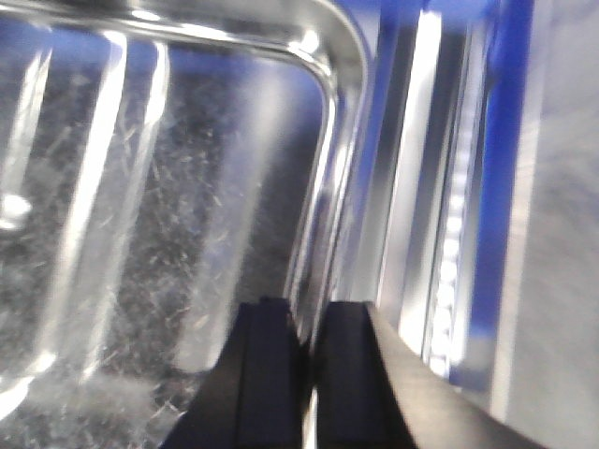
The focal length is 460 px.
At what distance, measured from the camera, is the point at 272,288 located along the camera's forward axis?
0.200 meters

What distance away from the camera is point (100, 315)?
20.1 centimetres

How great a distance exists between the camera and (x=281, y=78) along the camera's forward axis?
0.213 m

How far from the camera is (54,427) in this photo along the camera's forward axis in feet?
0.639

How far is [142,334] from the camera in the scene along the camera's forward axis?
201mm

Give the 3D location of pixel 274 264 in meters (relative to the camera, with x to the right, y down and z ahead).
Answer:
(-0.010, 0.024, 0.202)

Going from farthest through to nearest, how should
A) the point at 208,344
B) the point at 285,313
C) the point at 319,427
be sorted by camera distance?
the point at 208,344
the point at 285,313
the point at 319,427

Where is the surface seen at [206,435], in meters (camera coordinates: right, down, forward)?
(-0.014, 0.034, 0.070)

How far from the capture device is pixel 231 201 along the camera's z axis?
8.25 inches

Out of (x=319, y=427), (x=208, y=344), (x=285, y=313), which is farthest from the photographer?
(x=208, y=344)

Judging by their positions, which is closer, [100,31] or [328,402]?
[328,402]

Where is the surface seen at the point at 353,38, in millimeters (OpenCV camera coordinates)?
(24, -75, 203)

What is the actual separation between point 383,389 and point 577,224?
165mm

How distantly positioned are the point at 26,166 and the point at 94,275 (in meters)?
0.057

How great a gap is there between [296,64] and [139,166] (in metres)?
0.085

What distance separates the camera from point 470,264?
0.200 metres

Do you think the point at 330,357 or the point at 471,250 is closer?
the point at 330,357

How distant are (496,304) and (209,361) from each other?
4.85 inches

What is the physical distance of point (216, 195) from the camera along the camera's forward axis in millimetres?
210

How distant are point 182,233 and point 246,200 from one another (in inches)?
1.28

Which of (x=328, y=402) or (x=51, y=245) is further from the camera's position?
(x=51, y=245)

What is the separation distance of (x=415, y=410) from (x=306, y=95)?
0.163 meters

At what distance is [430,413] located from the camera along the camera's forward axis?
2.79 inches
